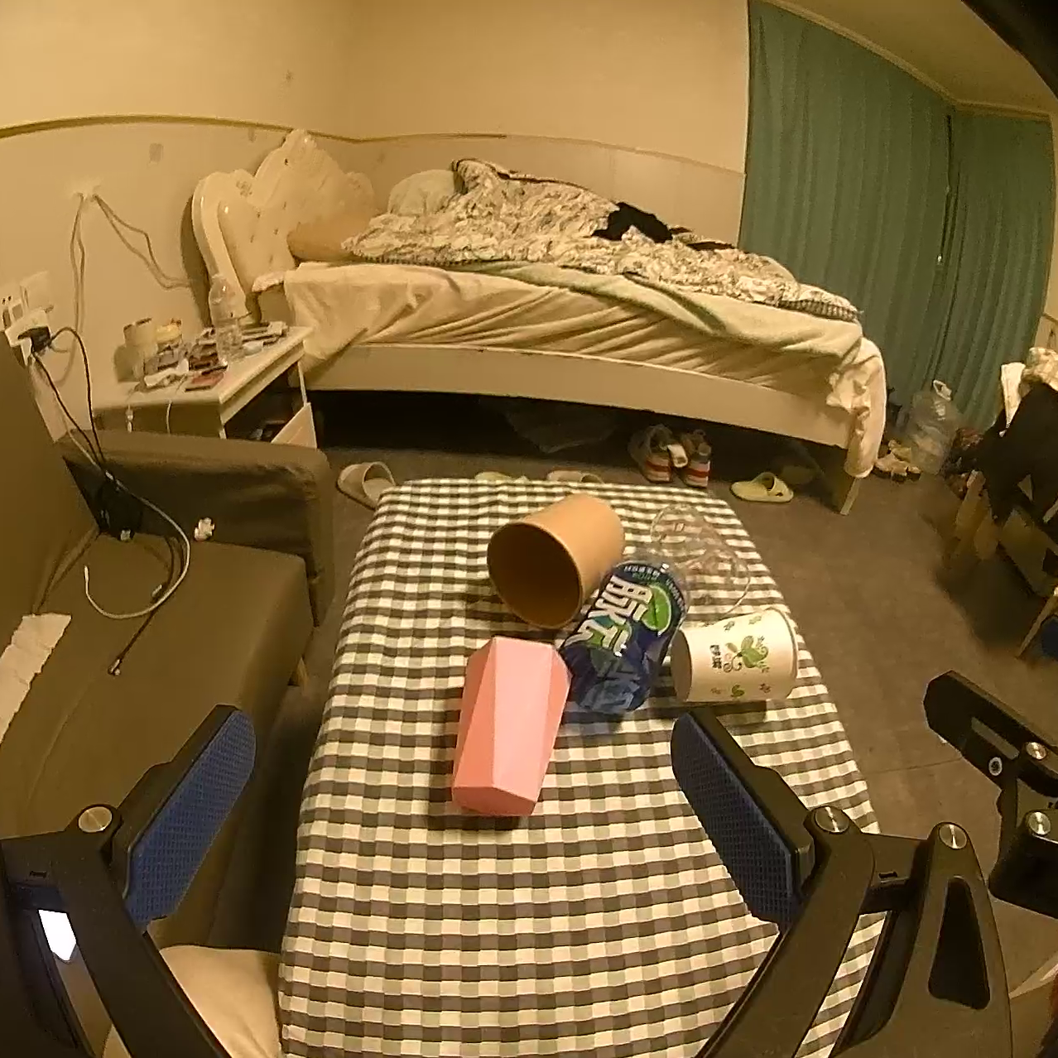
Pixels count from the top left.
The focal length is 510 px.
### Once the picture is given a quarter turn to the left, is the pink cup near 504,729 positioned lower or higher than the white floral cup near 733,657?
lower

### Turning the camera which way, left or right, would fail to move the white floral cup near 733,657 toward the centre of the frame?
left

